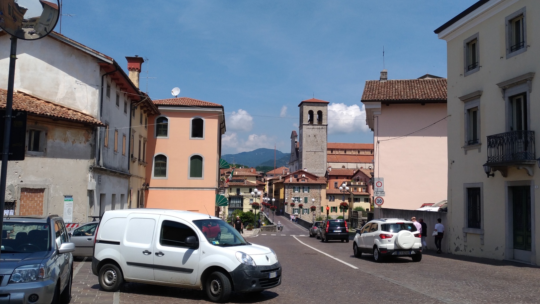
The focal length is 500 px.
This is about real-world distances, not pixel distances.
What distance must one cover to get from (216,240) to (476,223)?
14614 mm

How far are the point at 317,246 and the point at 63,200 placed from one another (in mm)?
14336

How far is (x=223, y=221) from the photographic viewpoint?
36.5ft

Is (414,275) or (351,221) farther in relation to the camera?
(351,221)

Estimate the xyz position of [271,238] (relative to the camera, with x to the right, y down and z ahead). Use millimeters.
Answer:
(117, 6888, 40103)

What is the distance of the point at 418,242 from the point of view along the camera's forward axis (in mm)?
18619

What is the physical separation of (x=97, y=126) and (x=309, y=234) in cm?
2834

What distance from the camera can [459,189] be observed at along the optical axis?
2211 centimetres

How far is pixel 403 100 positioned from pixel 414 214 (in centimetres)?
943

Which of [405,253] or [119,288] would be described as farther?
[405,253]

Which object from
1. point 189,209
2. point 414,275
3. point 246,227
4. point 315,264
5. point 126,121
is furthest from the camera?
point 246,227

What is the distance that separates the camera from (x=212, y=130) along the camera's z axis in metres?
40.8

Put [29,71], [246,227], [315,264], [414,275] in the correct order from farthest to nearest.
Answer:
1. [246,227]
2. [29,71]
3. [315,264]
4. [414,275]

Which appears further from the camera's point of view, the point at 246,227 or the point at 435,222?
the point at 246,227

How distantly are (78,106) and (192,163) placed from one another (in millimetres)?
16142

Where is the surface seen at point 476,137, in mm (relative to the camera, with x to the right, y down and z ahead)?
(8921, -632, 21500)

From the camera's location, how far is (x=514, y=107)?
61.9ft

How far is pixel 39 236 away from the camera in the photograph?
8124 millimetres

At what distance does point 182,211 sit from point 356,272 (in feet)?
21.2

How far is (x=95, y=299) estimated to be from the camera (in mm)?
10064

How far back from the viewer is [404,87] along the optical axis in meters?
34.9

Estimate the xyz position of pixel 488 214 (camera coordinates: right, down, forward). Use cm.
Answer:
(877, 251, 1995)

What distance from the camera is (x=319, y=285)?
12.2 m
